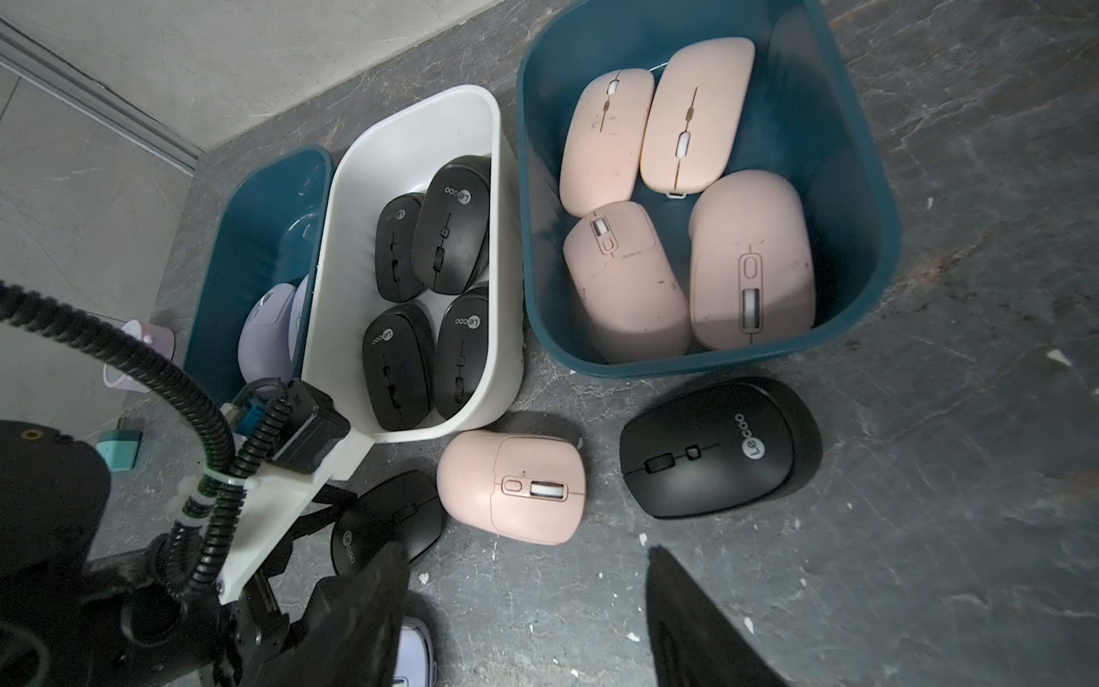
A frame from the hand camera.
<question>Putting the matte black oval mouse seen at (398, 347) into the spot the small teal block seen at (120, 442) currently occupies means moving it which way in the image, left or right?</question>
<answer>left</answer>
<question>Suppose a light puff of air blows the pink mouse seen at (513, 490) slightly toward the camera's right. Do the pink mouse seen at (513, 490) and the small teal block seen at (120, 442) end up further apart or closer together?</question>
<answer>further apart</answer>
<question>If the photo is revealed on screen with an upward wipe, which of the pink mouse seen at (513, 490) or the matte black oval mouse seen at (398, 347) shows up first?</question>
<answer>the pink mouse</answer>
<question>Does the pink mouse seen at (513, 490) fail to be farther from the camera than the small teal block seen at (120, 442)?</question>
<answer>yes</answer>
